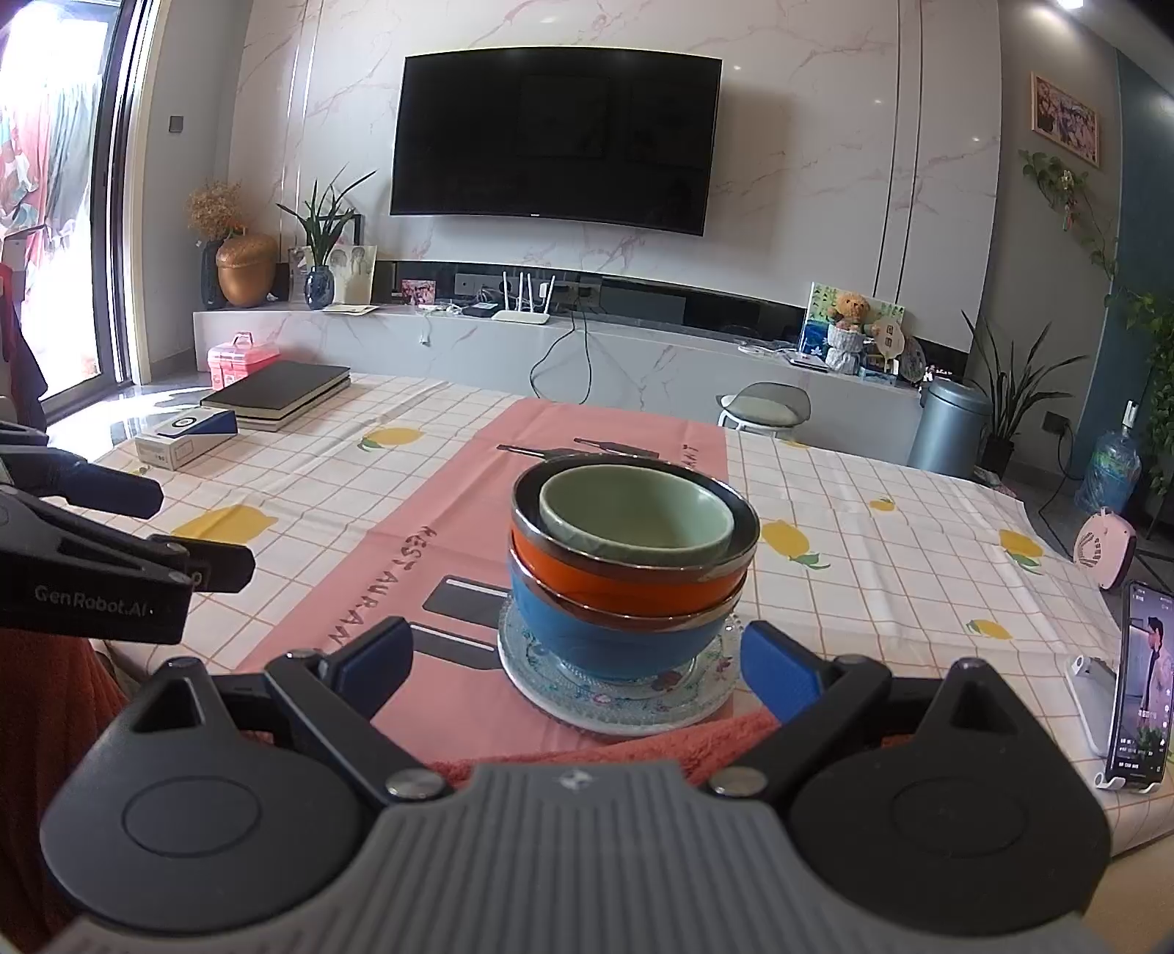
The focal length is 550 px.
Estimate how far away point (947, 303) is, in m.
1.675
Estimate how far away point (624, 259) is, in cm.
188.7
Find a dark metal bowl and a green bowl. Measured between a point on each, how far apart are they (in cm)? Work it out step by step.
Dark metal bowl: pixel (743, 538), depth ≈ 25.2 cm
Green bowl: pixel (613, 511), depth ≈ 30.1 cm
Offset in the image plane ≈ 6.0 cm
Depth offset = 30.1 - 25.2 = 4.9 cm
Straight-line distance = sqrt(offset in the image plane^2 + depth offset^2) = sqrt(6.0^2 + 4.9^2) = 7.7 cm
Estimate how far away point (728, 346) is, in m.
1.856
